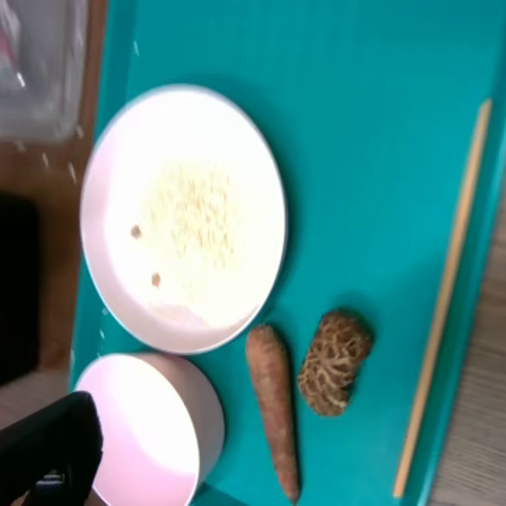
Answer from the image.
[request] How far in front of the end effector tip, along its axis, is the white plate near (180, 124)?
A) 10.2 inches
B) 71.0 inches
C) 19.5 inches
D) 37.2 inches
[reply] A)
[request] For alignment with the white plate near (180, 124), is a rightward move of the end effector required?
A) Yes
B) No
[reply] B)
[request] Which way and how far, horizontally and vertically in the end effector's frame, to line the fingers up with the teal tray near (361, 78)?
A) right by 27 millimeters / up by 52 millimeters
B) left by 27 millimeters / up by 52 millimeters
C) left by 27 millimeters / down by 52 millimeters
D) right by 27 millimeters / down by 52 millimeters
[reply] A)
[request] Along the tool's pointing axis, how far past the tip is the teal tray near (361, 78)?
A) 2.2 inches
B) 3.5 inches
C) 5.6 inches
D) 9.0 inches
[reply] D)
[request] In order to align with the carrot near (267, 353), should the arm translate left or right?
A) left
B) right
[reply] A)
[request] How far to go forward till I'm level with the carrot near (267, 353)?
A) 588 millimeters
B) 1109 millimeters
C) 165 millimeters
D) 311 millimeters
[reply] C)
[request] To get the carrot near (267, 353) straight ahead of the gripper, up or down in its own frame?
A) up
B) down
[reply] B)
